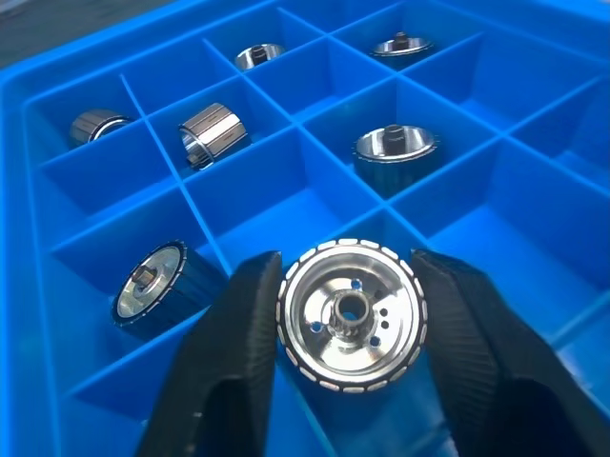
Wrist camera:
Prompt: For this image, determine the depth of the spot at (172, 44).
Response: Roughly 20.6 centimeters

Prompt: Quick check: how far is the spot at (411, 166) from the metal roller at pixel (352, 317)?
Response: Roughly 7.2 centimeters

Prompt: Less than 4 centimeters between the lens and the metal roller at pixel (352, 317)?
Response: No

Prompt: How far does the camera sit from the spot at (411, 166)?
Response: Roughly 14.2 centimeters

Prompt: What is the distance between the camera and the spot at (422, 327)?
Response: Roughly 9.3 centimeters

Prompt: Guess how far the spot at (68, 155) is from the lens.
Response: Roughly 16.5 centimeters

